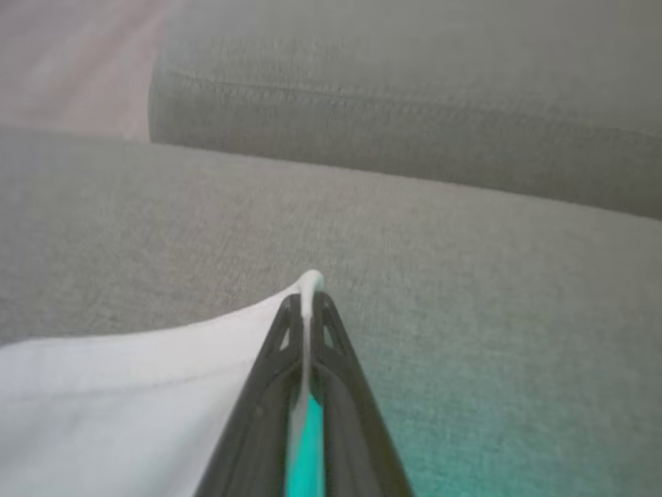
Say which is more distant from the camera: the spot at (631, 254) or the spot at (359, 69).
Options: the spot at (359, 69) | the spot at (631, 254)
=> the spot at (359, 69)
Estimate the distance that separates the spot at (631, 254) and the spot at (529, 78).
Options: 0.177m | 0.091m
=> 0.177m
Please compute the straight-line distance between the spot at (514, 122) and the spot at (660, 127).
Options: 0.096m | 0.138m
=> 0.096m
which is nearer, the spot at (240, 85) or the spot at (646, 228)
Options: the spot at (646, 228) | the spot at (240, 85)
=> the spot at (646, 228)
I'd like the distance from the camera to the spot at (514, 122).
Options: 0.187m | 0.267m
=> 0.267m
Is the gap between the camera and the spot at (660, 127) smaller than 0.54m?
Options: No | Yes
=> Yes
